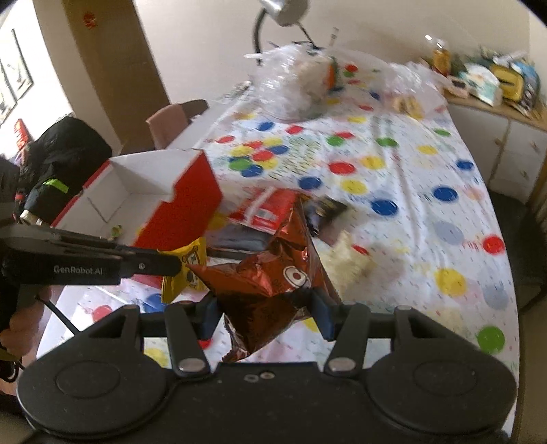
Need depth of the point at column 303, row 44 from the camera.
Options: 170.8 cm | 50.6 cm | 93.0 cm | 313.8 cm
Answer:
50.6 cm
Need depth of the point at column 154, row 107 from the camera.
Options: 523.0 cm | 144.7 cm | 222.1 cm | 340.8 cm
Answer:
222.1 cm
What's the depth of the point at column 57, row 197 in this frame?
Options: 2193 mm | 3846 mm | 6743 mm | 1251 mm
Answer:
1251 mm
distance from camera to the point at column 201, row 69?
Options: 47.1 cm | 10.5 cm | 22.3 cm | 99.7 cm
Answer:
99.7 cm
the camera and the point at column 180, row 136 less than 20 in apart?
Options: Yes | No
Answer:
No
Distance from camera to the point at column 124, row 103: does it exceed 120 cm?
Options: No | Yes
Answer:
Yes
